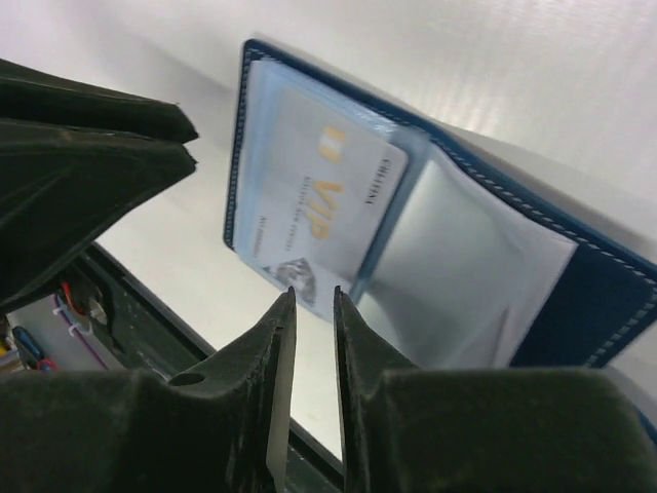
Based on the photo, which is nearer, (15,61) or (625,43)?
(625,43)

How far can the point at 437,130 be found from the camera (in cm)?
12.4

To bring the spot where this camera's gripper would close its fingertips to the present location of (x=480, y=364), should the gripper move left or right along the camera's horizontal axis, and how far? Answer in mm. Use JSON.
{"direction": "right", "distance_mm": 59}

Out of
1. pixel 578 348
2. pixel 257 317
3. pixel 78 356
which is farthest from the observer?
pixel 78 356

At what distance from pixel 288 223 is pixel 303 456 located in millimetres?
186

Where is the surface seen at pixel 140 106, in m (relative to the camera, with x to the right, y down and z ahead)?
(-0.065, -0.048, 0.136)

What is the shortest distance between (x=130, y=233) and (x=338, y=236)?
0.20m

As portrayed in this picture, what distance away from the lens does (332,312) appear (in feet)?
0.58

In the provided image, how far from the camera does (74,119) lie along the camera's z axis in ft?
0.42

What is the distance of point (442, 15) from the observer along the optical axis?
0.369 ft

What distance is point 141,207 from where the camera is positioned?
266 mm

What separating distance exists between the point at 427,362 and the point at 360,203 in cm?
6.7

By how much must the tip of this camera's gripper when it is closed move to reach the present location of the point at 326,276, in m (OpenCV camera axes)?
(0.004, -0.008, 0.020)

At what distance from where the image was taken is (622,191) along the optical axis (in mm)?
104

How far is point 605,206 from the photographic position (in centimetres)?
10.7

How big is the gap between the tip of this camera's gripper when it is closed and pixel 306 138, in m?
0.06

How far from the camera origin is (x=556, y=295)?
0.392 feet

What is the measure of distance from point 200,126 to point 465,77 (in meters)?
0.13

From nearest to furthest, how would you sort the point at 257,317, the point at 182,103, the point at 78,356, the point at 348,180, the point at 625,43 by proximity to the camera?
the point at 625,43
the point at 348,180
the point at 182,103
the point at 257,317
the point at 78,356

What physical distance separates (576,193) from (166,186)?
130 millimetres

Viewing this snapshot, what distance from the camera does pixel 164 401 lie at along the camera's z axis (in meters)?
0.04

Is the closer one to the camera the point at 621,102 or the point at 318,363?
the point at 621,102

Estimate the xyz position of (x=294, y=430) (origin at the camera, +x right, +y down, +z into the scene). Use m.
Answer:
(-0.025, 0.120, 0.265)

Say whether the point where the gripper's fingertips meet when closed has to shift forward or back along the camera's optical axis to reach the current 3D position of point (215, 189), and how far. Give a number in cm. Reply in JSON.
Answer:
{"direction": "forward", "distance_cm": 6.0}

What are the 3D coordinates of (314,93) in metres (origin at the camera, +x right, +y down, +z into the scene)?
(-0.006, -0.054, 0.141)

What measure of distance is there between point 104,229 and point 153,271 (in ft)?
0.54
